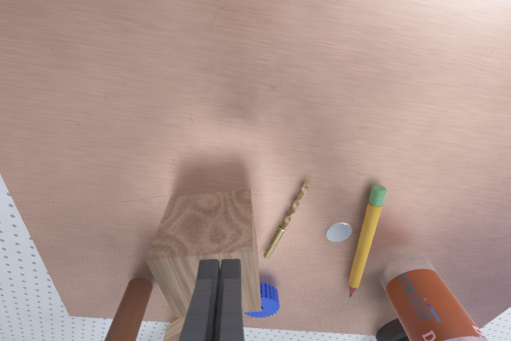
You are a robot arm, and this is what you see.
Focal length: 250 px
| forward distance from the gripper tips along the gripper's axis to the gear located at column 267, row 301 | 8 cm |
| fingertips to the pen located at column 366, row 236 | 15 cm |
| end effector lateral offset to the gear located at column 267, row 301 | right: 3 cm |
